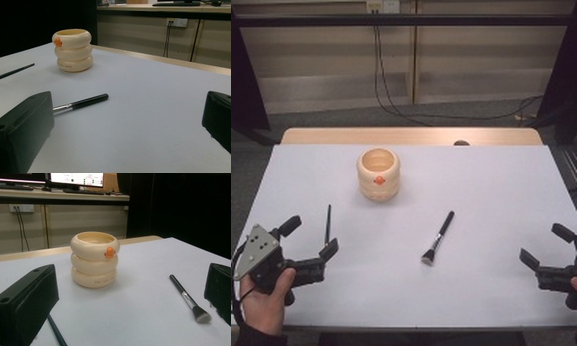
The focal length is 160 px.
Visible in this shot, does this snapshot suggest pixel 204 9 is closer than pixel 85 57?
No

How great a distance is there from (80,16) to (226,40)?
119.4 cm

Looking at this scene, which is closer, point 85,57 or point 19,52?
point 85,57

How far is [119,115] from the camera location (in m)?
0.27

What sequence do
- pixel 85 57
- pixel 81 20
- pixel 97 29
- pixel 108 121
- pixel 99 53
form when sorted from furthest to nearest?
pixel 97 29, pixel 81 20, pixel 99 53, pixel 85 57, pixel 108 121

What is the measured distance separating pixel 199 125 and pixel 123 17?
1524 millimetres

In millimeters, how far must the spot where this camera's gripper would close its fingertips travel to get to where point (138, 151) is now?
126

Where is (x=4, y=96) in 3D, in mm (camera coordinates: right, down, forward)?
(-238, 22, 330)

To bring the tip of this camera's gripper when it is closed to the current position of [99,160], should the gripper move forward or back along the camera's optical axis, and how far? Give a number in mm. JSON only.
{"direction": "forward", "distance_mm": 86}

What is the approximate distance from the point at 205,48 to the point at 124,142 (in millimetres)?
1425

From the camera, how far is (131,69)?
43.3 cm

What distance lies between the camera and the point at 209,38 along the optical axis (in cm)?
130.5

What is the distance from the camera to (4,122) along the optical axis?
58mm

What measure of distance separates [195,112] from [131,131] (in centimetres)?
12.1

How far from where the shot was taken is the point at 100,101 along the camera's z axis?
305 mm

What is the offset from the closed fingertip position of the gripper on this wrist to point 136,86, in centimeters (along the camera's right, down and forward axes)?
(4.0, -0.9, 24.1)

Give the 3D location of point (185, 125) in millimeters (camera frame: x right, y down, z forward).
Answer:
(110, 62, 246)

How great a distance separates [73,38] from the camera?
1.242 feet

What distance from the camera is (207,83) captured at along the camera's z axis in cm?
35.3

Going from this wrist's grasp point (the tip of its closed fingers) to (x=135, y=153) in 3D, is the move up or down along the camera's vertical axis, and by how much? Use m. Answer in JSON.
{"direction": "down", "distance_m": 0.080}

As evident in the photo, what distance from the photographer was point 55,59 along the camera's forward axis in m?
0.52

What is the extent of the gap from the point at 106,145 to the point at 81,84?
0.604ft

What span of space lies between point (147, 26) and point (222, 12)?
686mm

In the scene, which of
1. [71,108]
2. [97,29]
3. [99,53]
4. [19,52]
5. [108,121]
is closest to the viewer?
[108,121]

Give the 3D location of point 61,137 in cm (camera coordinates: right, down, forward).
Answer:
(-8.1, 7.7, 23.1)

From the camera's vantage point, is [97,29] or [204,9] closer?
[204,9]

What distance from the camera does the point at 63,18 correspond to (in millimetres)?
1150
